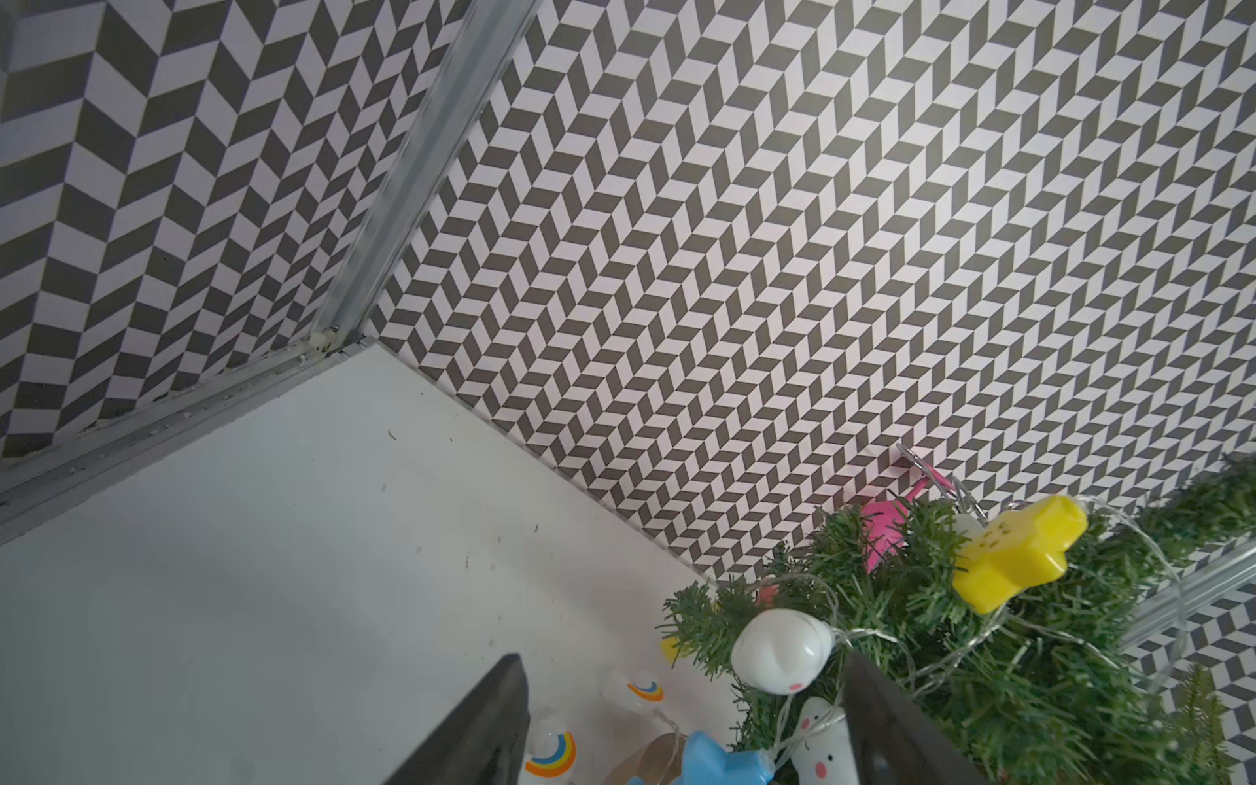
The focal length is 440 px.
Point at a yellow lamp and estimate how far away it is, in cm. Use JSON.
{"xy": [1014, 560], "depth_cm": 18.0}
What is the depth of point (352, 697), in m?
0.274
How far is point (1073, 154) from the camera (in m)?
0.439
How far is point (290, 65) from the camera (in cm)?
27.2
